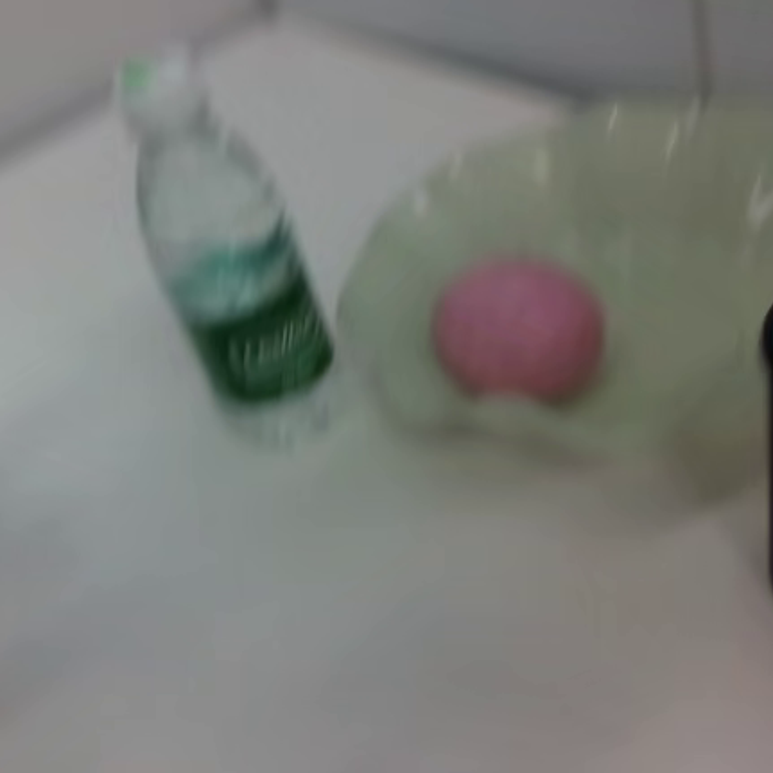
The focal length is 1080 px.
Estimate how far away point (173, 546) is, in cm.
45.6
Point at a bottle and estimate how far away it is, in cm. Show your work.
Location: (234, 277)
Opposite edges: (155, 274), (291, 227)
Span in the image = √((291 − 155)² + (274 − 227)²) = 144 px
Actual span ≈ 5.7 cm
Depth = focal length × actual span ÷ span in the image = 1080 × 5.7 ÷ 144 = 42.8 cm
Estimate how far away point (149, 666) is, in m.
0.412
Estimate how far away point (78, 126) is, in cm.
82.8
